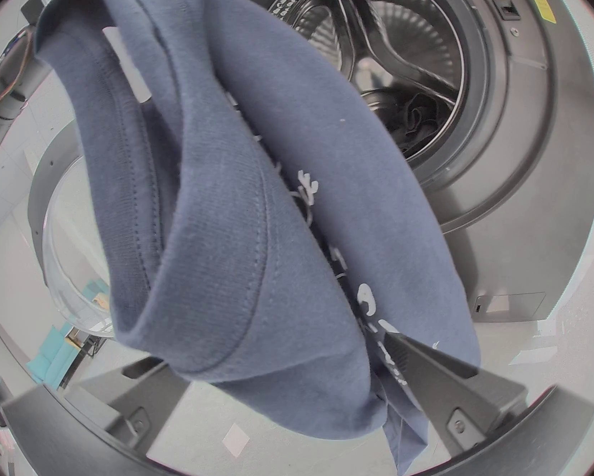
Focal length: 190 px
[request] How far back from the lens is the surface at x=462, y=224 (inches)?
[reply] Close to 6.9 inches.
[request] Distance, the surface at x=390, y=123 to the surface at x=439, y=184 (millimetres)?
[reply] They're about 235 millimetres apart.
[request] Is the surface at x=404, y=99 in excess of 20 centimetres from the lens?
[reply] Yes
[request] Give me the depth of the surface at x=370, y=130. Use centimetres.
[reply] Estimated at 7.7 centimetres.
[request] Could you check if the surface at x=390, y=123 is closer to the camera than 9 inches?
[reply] No
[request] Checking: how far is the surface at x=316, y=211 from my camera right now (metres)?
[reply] Roughly 0.087 metres from the viewpoint.
